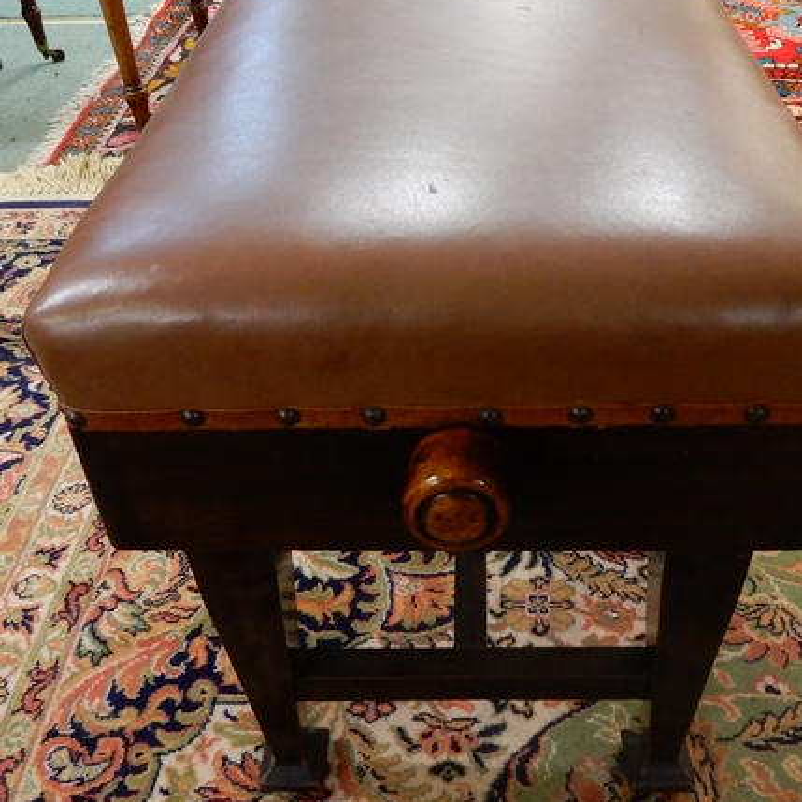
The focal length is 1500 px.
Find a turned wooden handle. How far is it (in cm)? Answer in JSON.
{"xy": [455, 490], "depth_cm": 69.3}
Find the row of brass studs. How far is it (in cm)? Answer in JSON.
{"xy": [483, 415], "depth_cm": 71.9}
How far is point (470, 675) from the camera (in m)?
0.918
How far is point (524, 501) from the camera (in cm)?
75.4
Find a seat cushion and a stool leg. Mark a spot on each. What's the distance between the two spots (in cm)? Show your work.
Seat cushion: at (468, 212), depth ~ 73.1 cm
Stool leg: at (262, 660), depth ~ 88.4 cm
Difference in the image plane ~ 27.5 cm
Depth difference = 88.4 - 73.1 = 15.3 cm
Distance = sqrt(difference in the image plane**2 + depth difference**2) = sqrt(27.5**2 + 15.3**2) = 31.5 cm
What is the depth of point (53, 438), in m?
1.282
